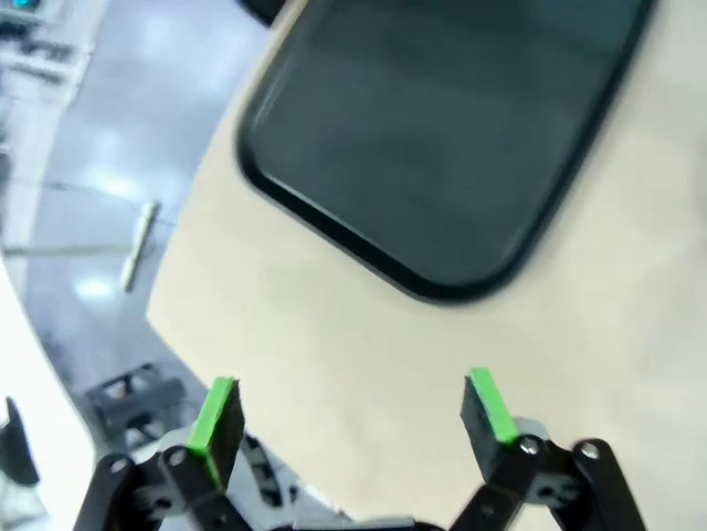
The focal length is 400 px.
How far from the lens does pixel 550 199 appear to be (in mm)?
231

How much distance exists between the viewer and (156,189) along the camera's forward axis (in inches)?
64.50

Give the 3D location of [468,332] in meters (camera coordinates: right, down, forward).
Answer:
(0.079, 0.041, 0.263)

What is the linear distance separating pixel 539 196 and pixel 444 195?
64mm

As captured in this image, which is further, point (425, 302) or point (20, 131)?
point (20, 131)

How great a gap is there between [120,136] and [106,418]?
4.552 ft

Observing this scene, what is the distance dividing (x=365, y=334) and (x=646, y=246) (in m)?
0.210

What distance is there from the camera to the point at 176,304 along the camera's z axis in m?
0.388

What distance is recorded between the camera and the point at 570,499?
8.5cm

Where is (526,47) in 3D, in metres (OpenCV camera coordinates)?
(0.122, -0.158, 0.233)

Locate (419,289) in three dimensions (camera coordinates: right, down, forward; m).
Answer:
(0.044, 0.011, 0.263)

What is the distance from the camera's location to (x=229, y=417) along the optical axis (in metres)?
0.120

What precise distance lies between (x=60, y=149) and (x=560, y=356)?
2.975 meters

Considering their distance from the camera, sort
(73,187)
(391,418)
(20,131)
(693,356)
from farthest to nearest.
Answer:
1. (20,131)
2. (73,187)
3. (391,418)
4. (693,356)

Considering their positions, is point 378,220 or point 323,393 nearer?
point 378,220

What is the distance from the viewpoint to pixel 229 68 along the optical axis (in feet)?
4.719

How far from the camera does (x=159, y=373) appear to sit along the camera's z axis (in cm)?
170.8

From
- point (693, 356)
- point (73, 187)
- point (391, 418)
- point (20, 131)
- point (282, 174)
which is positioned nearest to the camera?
point (693, 356)

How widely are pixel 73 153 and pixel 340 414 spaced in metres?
2.600

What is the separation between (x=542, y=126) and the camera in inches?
9.16

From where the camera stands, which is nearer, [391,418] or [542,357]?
[542,357]

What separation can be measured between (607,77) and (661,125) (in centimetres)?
4.9

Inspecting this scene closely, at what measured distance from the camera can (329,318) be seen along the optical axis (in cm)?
30.9
